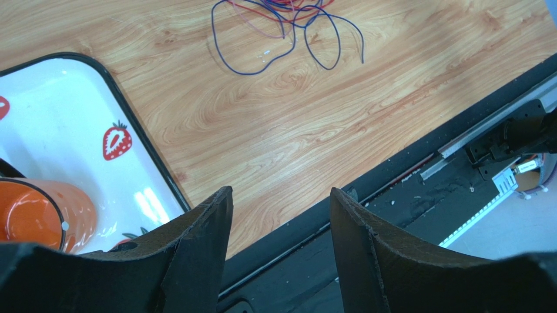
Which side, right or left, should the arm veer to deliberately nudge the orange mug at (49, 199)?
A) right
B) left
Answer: B)
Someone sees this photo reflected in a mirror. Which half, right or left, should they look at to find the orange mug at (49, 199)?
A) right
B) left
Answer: A)
